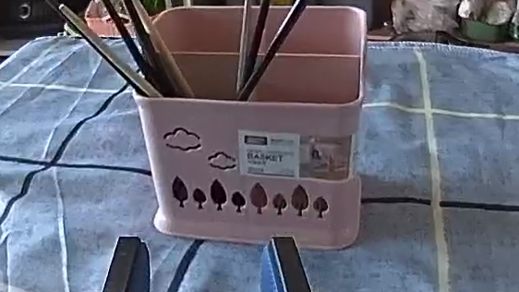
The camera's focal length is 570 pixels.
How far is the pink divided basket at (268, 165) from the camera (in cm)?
36.6
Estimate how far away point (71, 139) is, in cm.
54.0
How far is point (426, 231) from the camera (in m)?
0.37
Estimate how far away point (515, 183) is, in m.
0.40
